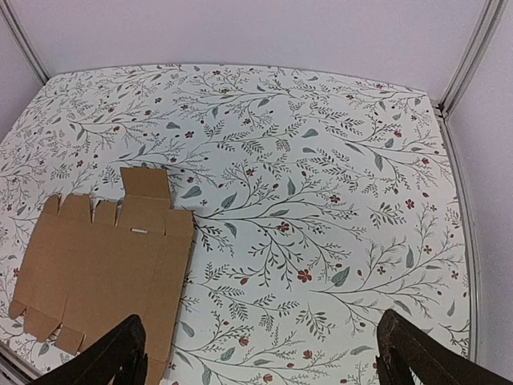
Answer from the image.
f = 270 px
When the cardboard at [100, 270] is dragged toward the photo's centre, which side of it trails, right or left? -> Left
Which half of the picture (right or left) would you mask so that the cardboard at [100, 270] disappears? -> Left
